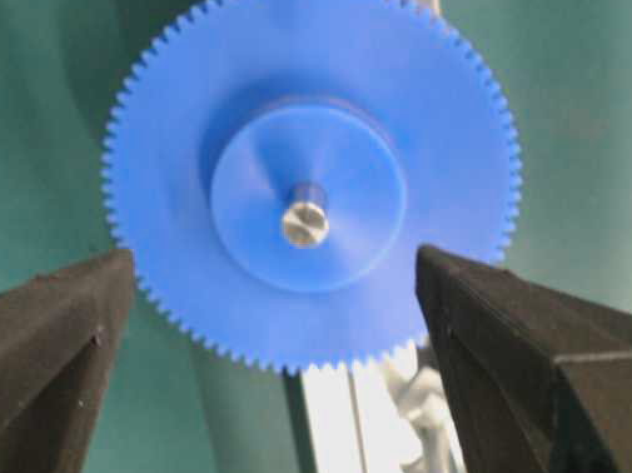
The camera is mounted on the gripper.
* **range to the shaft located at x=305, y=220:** 8.4 inches
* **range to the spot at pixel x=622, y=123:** 11.1 inches
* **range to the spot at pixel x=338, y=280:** 9.4 inches
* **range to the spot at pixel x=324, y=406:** 11.7 inches
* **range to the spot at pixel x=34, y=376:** 4.5 inches
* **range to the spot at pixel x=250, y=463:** 13.4 inches
